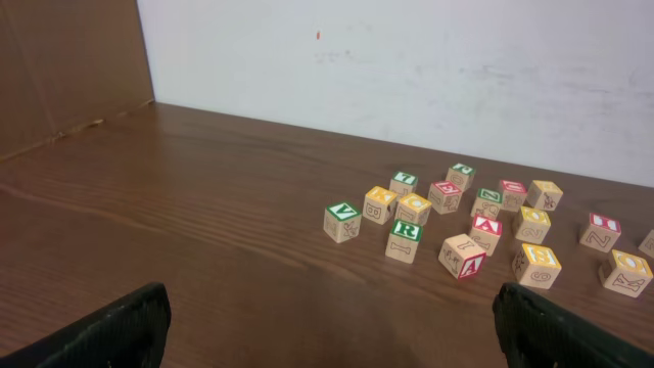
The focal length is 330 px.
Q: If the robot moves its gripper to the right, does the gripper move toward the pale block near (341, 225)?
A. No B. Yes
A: B
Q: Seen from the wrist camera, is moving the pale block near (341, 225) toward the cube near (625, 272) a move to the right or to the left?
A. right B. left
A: A
